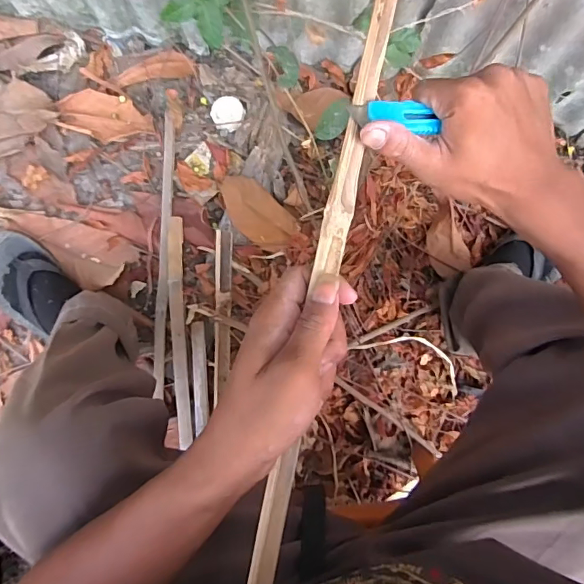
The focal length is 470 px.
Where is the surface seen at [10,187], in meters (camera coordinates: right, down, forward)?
(-0.479, -0.182, 0.808)

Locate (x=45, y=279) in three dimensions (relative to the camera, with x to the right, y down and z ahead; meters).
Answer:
(-0.379, -0.024, 0.739)

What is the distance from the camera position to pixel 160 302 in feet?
2.480

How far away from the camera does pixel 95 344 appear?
587mm

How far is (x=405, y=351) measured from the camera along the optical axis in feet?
2.608

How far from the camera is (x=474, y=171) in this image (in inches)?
11.69

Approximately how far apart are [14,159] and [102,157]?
15.3 centimetres

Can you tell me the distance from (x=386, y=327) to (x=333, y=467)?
243mm

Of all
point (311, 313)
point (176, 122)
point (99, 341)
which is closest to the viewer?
point (311, 313)

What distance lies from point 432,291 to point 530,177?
52.7 cm

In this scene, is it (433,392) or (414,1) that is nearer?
(414,1)

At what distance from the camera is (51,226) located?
0.799m

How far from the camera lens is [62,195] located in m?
0.810

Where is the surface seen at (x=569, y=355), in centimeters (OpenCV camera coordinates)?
(24.6, 5.4, 41.1)

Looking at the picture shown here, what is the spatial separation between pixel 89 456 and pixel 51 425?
3.7 centimetres

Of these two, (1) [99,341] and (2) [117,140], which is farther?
(2) [117,140]

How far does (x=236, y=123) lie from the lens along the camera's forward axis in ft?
2.614

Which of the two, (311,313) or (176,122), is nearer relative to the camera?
(311,313)

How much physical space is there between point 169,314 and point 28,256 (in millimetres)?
249

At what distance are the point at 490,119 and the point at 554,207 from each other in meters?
0.071

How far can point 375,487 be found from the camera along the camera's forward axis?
785 mm

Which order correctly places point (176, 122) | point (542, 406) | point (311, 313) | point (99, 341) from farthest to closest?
point (176, 122) > point (99, 341) > point (542, 406) > point (311, 313)

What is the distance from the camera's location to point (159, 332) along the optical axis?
76.0cm
